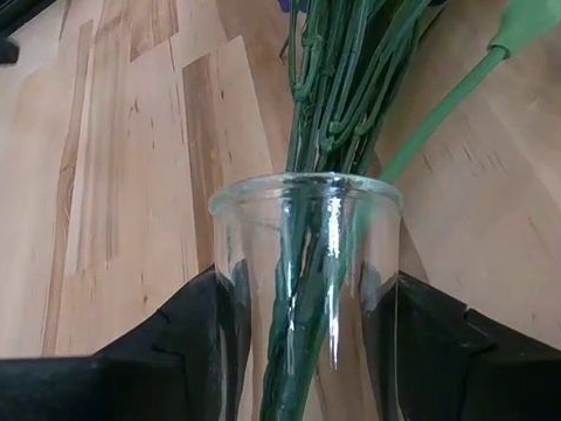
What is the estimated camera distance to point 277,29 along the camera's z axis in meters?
0.215

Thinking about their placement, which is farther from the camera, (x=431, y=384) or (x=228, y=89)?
(x=228, y=89)

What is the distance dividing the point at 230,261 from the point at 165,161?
13.8 cm

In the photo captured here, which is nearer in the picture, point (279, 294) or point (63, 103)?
point (279, 294)

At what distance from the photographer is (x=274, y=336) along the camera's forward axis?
8.1 cm

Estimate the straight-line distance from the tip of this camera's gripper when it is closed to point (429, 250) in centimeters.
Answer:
4.7

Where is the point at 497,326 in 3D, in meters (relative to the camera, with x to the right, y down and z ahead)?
(0.039, 0.021, 0.068)

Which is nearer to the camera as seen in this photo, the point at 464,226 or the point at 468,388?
the point at 468,388

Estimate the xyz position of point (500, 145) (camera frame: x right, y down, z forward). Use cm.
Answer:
(7.7, -2.3, 13.4)

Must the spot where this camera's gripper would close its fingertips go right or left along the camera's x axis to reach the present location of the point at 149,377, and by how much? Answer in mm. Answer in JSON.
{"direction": "left", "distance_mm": 24}

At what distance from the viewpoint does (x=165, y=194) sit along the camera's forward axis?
197mm

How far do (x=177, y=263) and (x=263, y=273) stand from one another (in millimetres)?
103

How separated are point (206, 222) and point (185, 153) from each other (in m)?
0.049

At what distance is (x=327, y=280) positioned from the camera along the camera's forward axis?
0.264 ft

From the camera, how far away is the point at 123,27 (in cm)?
30.0

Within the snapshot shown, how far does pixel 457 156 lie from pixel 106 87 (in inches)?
9.54

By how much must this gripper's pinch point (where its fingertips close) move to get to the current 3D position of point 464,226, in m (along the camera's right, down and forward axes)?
(0.053, -0.013, 0.018)

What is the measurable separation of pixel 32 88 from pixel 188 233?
0.259 meters

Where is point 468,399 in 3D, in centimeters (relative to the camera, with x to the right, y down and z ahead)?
(3.0, 3.1, 6.2)

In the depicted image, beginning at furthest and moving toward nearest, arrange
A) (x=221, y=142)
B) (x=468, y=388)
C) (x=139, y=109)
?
(x=139, y=109)
(x=221, y=142)
(x=468, y=388)

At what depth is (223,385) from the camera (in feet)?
0.277

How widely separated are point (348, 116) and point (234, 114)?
10.3 cm

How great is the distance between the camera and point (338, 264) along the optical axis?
0.081 metres

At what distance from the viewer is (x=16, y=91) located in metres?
0.337

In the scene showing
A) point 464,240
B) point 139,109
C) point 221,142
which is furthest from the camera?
point 139,109

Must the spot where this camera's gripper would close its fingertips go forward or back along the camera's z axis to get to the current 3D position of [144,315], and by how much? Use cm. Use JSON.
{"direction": "forward", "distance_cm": 6.1}

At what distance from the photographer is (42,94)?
31.4cm
